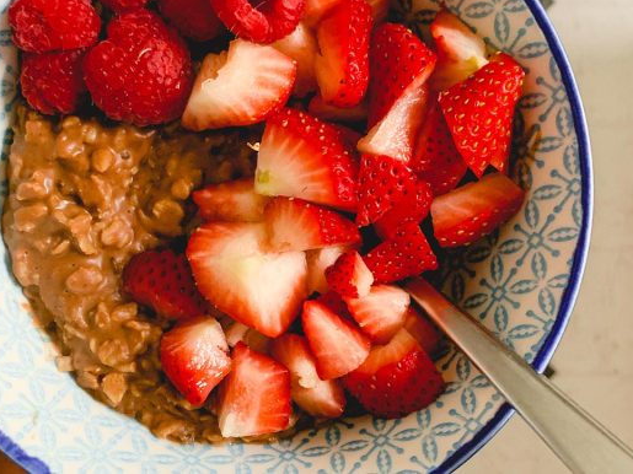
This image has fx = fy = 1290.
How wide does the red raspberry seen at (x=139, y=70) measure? about 2.2 centimeters
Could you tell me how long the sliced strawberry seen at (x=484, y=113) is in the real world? about 2.5 centimeters
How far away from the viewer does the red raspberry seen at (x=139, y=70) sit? about 27.0 centimeters
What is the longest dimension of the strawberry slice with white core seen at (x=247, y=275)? about 2.8 centimeters
